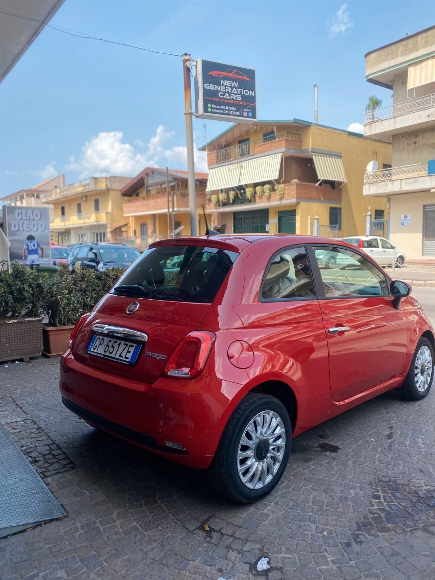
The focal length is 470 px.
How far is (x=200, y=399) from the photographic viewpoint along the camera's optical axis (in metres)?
2.67

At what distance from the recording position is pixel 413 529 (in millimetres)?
2703

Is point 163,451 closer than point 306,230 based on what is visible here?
Yes

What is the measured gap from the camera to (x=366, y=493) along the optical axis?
3.09 m

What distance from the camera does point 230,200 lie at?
121ft

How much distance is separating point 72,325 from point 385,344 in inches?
166

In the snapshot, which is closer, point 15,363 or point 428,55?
point 15,363

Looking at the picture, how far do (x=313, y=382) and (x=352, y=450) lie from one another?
806 millimetres

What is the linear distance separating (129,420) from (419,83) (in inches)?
1069

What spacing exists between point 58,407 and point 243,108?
12467 mm

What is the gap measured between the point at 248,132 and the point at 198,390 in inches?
1374

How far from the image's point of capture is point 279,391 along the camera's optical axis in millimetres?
3242

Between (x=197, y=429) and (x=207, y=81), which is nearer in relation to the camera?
(x=197, y=429)

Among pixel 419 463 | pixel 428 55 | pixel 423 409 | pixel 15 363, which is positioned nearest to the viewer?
pixel 419 463

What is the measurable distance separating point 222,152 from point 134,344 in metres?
35.8

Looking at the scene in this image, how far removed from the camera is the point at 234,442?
280 cm

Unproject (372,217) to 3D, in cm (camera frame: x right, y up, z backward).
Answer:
(1190, 551, -3597)

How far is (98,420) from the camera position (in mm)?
3145

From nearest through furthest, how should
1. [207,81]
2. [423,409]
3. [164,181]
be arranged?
[423,409] → [207,81] → [164,181]

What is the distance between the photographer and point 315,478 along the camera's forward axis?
10.8 feet

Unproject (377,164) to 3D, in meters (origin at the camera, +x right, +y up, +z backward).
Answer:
(9.62, 7.51, -28.22)

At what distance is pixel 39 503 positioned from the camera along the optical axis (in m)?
2.95

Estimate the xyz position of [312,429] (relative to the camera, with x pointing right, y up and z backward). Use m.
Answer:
(0.85, -1.25, -4.19)
